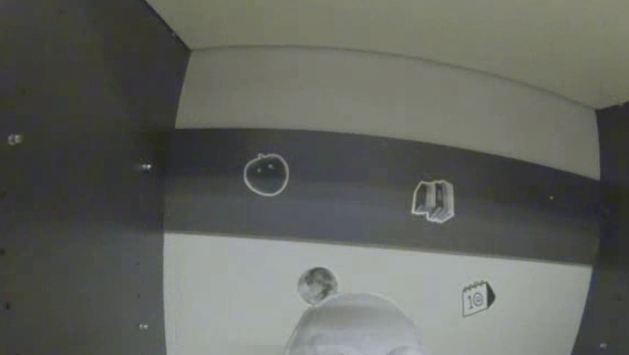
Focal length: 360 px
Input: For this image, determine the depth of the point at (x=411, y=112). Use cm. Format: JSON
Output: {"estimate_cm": 22.9}
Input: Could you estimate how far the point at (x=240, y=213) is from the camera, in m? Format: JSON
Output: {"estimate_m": 0.222}
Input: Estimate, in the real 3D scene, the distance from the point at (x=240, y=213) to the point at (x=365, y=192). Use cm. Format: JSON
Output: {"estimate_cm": 8.1}
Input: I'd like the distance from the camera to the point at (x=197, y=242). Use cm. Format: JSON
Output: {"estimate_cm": 22.1}
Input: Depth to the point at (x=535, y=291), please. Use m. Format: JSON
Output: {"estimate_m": 0.210}
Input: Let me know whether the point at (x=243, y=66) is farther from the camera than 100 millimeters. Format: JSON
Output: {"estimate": true}
